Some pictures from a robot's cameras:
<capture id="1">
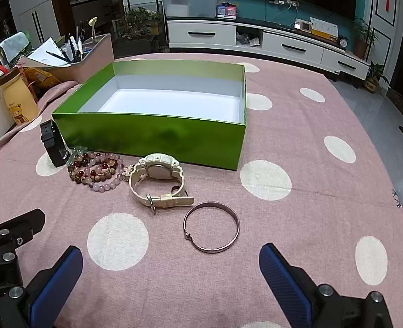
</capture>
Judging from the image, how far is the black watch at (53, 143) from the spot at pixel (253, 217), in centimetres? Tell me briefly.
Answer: About 28.8 cm, straight-line.
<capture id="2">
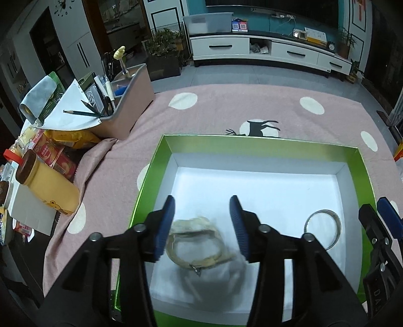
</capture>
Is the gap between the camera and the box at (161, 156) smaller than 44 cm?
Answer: yes
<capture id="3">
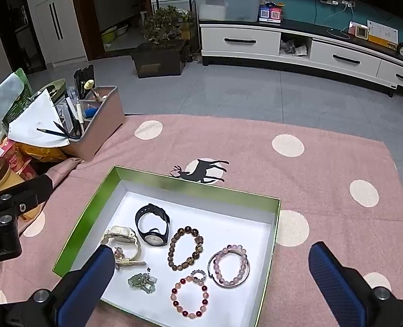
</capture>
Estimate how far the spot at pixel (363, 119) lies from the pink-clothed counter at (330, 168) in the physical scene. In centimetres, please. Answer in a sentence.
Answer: I'd say 120.6 cm.
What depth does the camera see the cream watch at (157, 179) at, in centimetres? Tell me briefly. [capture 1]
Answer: 26.7 cm.
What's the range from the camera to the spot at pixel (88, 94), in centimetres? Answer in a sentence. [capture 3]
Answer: Its depth is about 53.0 cm.
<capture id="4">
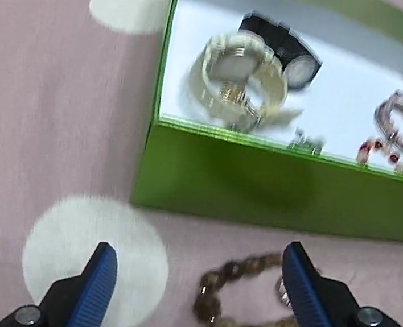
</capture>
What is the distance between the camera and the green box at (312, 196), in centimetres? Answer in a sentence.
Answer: That's 15.7 cm.
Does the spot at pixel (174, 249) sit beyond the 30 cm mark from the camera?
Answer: no
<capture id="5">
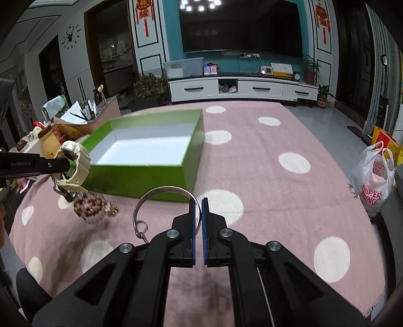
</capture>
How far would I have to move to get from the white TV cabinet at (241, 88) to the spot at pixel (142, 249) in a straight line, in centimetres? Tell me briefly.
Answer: Around 195.2 cm.
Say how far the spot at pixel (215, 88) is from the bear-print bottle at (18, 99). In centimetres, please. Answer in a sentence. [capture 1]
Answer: They're about 43.9 cm apart.
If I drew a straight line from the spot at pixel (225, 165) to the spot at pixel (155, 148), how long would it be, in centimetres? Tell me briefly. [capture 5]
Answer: Just about 17.1 cm.
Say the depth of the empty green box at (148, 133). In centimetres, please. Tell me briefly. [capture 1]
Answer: 25.8 cm from the camera.
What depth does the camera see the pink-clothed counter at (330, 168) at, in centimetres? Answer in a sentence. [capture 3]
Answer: The camera is 43.1 cm from the pink-clothed counter at (330, 168).
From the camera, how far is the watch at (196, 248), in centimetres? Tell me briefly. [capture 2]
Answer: Roughly 16.4 cm.
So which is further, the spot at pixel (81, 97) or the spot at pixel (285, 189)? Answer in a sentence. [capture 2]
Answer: The spot at pixel (81, 97) is the farther one.
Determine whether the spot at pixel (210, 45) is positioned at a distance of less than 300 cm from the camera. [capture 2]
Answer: yes
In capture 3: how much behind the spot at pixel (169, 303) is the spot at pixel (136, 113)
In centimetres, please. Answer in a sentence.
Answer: That's about 113.2 cm.
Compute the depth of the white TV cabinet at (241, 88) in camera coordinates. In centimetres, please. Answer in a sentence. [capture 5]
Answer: The depth is 168.0 cm.
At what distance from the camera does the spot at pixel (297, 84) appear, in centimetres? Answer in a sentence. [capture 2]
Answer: The camera is 115.3 cm from the spot at pixel (297, 84).
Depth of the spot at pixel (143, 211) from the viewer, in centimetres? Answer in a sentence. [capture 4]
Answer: The depth is 17.9 cm.
